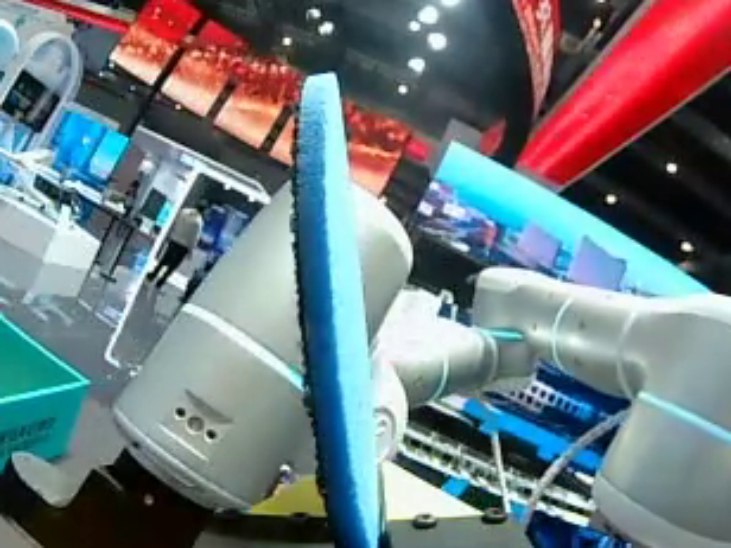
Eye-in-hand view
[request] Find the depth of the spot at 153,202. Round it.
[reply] ~20 feet
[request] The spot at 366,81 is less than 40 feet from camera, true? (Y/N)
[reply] Y
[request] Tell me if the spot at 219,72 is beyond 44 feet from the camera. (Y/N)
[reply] N
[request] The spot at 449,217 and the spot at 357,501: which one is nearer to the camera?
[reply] the spot at 357,501
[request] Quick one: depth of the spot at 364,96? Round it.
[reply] ~22 feet
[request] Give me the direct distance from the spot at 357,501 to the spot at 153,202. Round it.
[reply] ~22 feet
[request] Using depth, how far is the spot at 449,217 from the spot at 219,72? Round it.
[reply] ~18 feet
